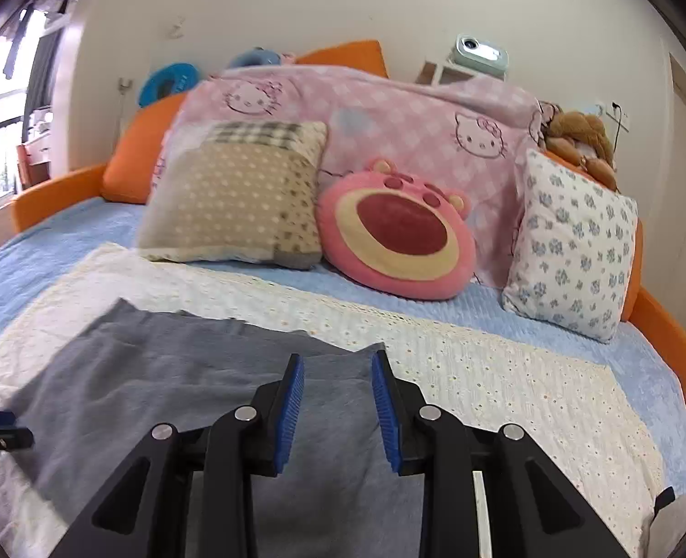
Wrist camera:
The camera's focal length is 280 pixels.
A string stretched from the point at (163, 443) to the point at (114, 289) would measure 45.7 cm.
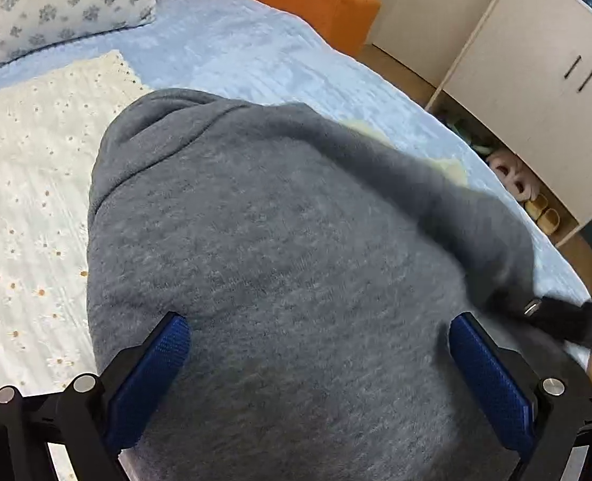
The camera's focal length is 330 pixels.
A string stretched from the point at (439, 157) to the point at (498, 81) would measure 112.4 cm.
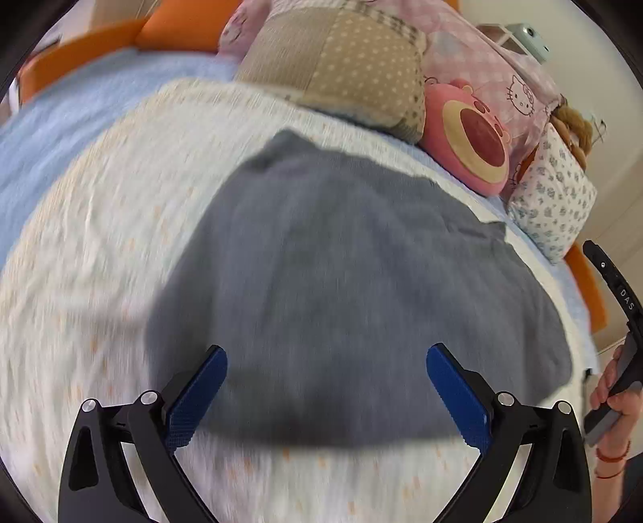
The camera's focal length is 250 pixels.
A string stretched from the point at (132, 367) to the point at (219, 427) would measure 6.5 cm.
